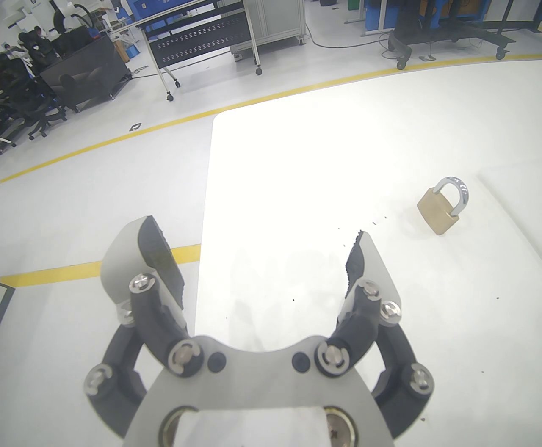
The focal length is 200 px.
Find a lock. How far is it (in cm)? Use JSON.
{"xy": [440, 208], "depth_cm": 21.4}
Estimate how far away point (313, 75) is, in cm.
188.0
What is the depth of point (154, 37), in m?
1.94
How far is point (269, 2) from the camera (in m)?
2.03
